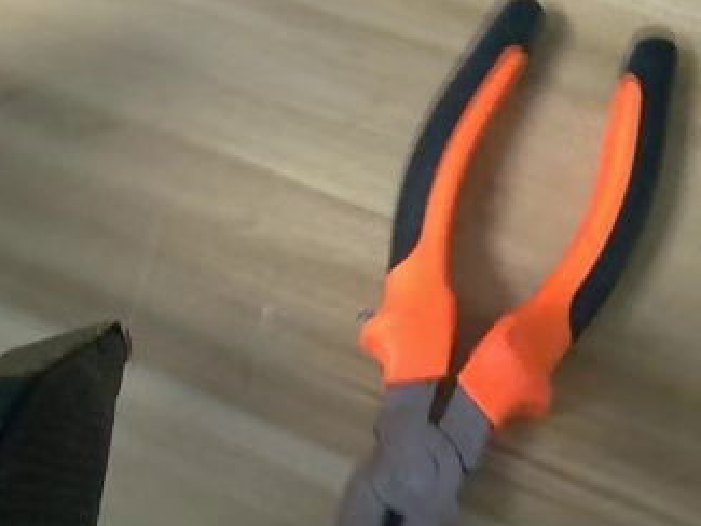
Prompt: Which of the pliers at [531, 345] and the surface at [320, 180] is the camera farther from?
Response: The surface at [320, 180]

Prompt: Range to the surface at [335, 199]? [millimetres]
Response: About 208 millimetres

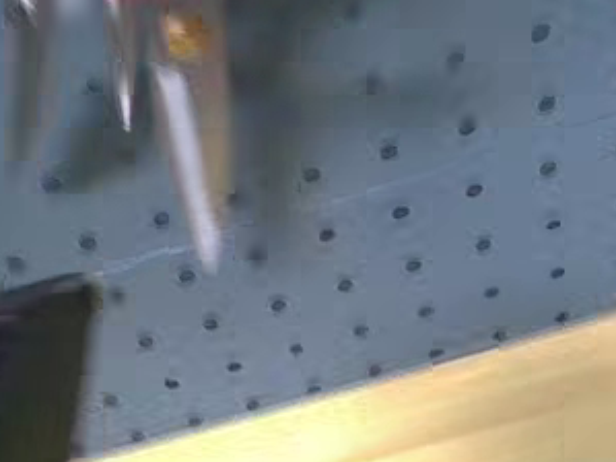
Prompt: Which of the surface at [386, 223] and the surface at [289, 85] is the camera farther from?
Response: The surface at [386, 223]

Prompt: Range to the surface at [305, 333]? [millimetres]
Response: About 285 millimetres

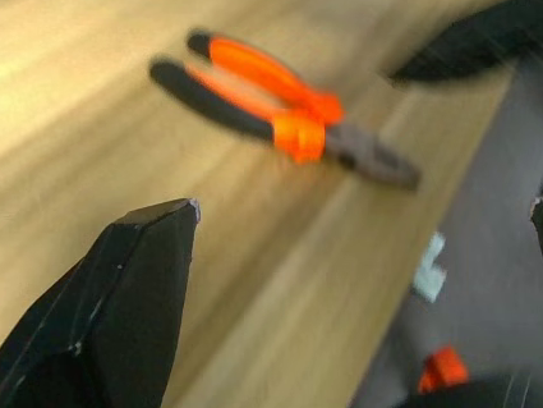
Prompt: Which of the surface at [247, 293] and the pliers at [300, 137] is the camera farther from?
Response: The pliers at [300, 137]

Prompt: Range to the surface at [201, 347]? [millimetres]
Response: About 209 millimetres

